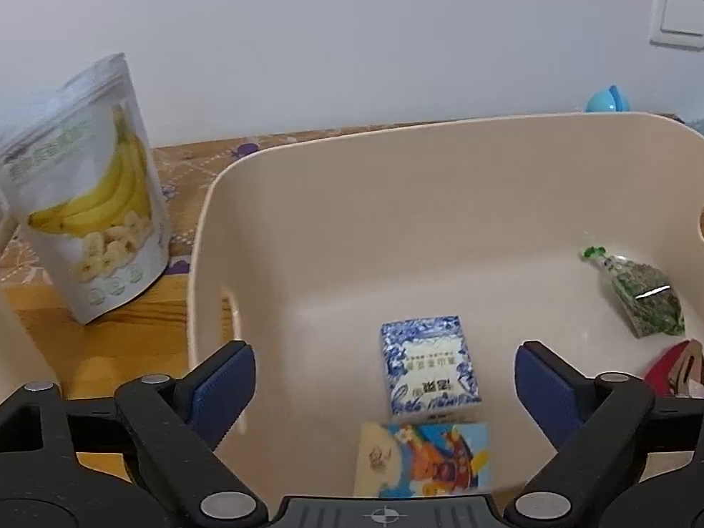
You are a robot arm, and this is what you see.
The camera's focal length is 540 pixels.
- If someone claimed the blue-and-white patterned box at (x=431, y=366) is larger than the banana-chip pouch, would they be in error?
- yes
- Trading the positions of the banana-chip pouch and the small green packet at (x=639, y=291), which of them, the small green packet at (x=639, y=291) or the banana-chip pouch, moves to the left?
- the small green packet
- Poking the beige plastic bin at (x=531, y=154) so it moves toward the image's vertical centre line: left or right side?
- right
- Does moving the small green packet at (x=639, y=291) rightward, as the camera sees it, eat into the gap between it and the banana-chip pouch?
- no
